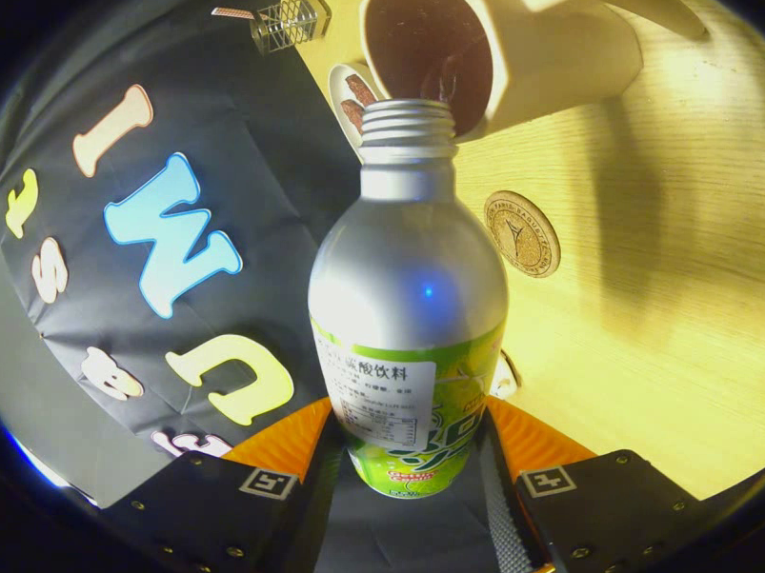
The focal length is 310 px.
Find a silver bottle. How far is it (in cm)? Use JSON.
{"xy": [408, 284], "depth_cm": 7.3}
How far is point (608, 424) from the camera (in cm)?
31.2
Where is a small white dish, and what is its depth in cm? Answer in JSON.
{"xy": [349, 69], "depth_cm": 31.7}
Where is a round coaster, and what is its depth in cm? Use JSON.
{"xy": [518, 227], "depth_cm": 28.0}
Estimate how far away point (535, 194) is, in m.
0.24
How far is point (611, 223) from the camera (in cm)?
19.0
